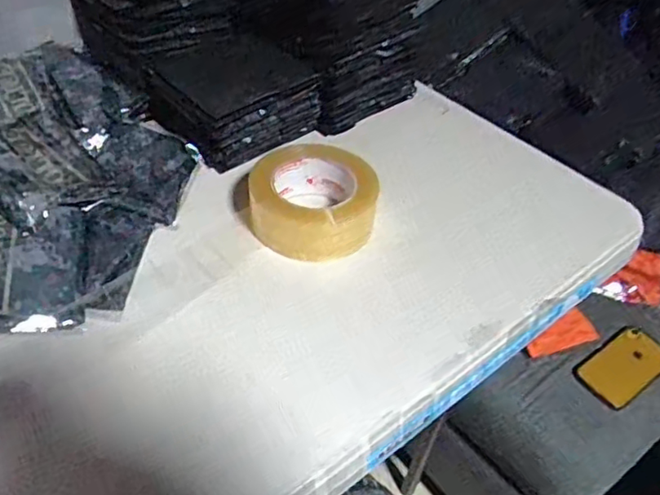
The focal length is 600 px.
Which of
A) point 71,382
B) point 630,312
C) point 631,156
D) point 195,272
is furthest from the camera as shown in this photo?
point 631,156

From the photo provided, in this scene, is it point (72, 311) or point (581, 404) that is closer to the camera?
point (72, 311)

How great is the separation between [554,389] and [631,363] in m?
0.13

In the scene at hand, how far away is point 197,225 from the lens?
0.59m

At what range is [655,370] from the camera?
946mm

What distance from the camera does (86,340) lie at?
0.48m

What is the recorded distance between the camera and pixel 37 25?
694mm

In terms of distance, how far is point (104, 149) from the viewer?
1.987 feet

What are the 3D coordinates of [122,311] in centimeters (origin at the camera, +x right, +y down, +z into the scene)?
(-18.0, 5.6, 50.2)

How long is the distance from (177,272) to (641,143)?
0.93m

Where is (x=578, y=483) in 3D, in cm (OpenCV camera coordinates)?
(34.7, 33.4, 87.3)

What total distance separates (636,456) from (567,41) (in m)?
0.70

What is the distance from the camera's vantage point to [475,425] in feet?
3.04

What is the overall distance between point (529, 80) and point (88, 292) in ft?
3.29

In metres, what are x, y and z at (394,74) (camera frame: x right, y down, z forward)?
(0.075, -0.205, 0.724)

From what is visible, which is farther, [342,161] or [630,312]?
[630,312]

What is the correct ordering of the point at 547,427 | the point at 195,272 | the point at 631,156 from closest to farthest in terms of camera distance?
the point at 195,272 < the point at 547,427 < the point at 631,156

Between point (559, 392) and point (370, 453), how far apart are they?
537 mm

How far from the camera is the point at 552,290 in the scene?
1.883 feet

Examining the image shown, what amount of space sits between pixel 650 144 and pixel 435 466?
26.62 inches

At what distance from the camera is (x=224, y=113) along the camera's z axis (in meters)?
0.60

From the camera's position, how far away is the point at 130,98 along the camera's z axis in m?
0.66

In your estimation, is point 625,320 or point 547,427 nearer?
point 547,427
